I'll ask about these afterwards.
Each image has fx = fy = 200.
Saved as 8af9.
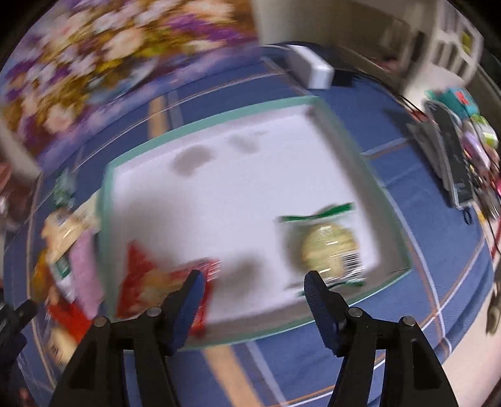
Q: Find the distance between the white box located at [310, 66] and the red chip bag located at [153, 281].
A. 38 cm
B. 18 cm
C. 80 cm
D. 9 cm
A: A. 38 cm
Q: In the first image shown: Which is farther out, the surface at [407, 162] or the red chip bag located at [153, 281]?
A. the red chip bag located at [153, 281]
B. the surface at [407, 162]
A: B. the surface at [407, 162]
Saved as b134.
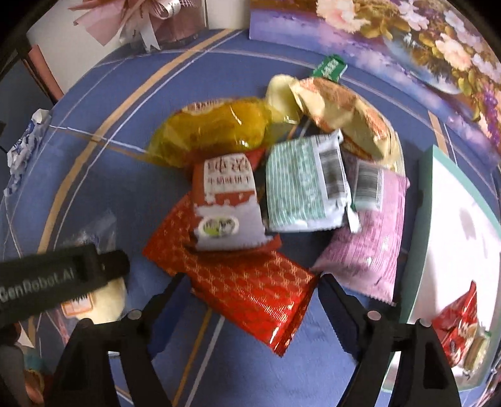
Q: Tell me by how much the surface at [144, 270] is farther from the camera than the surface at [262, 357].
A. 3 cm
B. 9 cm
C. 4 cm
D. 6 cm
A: A. 3 cm
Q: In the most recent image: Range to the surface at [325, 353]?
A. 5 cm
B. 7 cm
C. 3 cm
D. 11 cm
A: D. 11 cm
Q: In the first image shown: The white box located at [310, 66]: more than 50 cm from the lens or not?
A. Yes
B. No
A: B. No
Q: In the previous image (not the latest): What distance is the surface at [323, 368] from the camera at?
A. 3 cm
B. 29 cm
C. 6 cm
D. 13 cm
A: D. 13 cm
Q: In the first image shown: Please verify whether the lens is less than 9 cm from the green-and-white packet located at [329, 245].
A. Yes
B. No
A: B. No
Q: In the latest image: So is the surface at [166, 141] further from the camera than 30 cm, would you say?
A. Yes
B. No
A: B. No
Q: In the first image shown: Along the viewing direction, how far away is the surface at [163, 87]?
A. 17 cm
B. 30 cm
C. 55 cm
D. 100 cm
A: B. 30 cm
